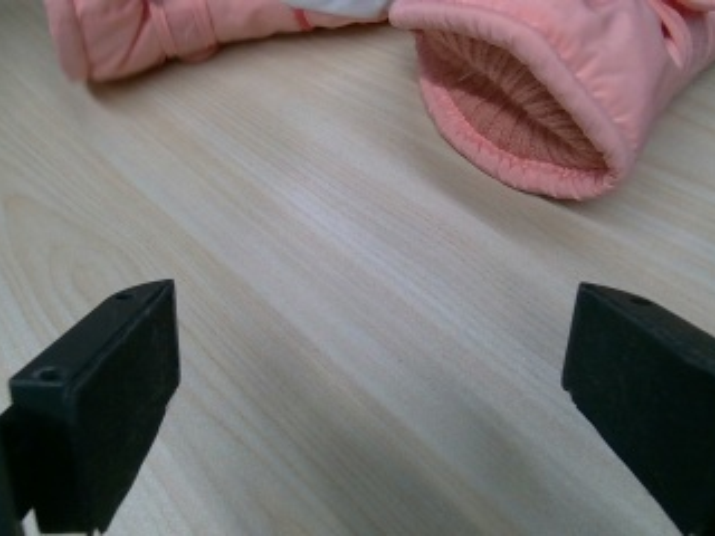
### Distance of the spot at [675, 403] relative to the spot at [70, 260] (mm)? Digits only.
172

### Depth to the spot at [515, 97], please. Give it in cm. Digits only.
14.6

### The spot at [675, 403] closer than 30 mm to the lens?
No.

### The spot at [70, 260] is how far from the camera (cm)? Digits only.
16.2

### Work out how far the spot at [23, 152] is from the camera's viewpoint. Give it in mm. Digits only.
190

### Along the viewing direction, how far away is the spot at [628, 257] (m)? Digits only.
0.148

